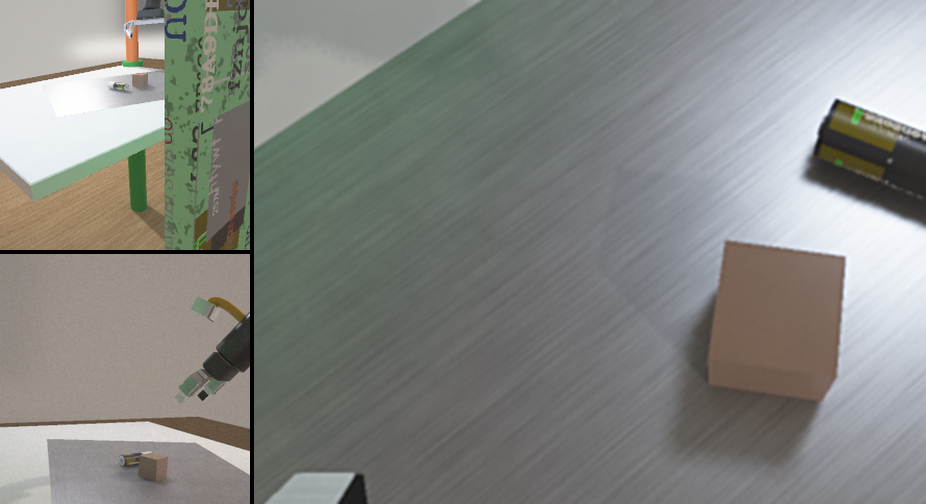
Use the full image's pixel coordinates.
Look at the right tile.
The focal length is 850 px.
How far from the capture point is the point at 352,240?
0.998ft

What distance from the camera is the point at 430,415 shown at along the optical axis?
27.9 centimetres

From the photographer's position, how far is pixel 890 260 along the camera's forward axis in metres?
0.275

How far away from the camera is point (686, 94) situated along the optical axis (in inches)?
12.07

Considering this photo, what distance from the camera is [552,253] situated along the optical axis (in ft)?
0.959

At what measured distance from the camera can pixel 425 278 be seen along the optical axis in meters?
0.295

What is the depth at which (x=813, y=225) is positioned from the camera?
0.282 m

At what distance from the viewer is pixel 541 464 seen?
0.268 metres
